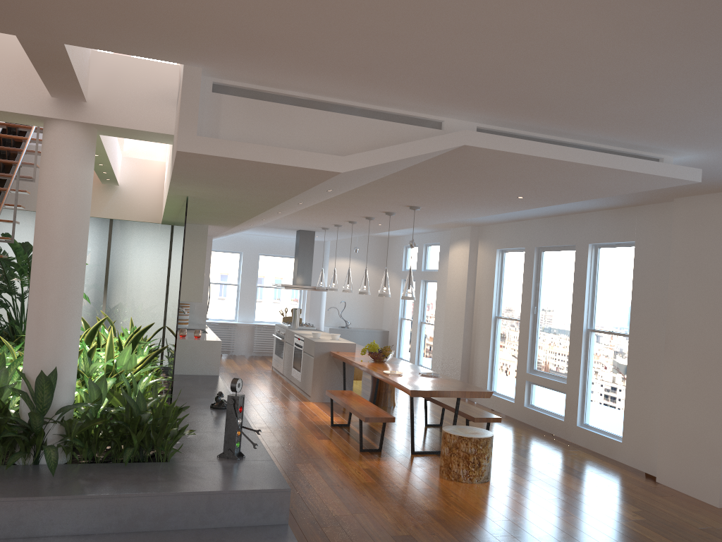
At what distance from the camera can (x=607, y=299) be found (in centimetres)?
713

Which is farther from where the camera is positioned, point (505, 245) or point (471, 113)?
point (505, 245)

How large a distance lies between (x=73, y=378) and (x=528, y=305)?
5.94 m

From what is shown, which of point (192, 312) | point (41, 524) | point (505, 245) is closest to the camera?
point (41, 524)

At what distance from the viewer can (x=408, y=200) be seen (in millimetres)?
6213

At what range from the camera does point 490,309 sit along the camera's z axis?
9.32 meters

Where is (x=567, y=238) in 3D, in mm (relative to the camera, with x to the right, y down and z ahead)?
(2545, -396, 7715)

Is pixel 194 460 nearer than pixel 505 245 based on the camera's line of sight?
Yes

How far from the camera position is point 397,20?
2456 millimetres

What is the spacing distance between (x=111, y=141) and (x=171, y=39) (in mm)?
3776

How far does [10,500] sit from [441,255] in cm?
850

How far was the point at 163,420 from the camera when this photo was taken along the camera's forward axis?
166 inches

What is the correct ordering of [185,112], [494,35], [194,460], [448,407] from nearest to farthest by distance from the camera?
[494,35]
[185,112]
[194,460]
[448,407]

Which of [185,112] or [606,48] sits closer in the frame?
[606,48]

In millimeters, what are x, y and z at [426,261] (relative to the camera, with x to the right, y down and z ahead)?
(1242, -179, 11777)

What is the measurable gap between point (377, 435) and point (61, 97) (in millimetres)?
4671

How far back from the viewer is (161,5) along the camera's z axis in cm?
248

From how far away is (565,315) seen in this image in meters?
7.77

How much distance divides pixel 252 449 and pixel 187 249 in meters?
3.80

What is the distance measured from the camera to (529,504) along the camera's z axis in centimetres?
503

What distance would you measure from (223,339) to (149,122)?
360 inches

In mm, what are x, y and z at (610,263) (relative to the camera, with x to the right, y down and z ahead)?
(2841, -84, 7126)

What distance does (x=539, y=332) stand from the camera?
8.24 m
